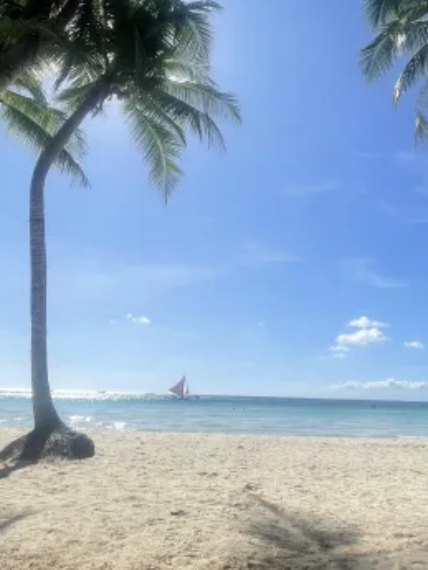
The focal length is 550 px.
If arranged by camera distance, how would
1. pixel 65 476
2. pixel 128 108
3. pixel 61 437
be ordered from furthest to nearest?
pixel 128 108 > pixel 61 437 > pixel 65 476

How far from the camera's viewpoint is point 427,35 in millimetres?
13867

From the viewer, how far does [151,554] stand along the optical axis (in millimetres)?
4941

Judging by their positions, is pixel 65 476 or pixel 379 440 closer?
pixel 65 476

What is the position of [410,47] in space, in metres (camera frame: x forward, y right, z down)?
(14.10, 5.47, -6.63)

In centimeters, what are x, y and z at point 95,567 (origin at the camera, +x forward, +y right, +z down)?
(469, -89, 213)

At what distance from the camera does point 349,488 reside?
29.8ft

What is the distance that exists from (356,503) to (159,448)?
844cm

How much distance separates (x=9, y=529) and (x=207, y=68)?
11042mm

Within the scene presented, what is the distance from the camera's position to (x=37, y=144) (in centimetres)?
1454

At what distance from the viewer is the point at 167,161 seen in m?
14.6

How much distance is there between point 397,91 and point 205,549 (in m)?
13.1

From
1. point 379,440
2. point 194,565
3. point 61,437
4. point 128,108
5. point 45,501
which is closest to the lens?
point 194,565

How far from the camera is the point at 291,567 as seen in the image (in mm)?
4601

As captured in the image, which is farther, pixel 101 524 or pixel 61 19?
pixel 61 19

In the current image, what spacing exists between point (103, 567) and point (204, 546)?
91cm

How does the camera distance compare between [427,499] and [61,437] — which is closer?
[427,499]

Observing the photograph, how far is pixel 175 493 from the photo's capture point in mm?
8112

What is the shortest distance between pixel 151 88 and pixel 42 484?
27.2 feet

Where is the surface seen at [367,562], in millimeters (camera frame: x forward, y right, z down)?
(4754, 1285, 2237)

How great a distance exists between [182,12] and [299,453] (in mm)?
11849

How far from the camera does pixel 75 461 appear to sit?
11.1 meters

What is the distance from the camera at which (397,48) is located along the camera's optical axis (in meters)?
14.2
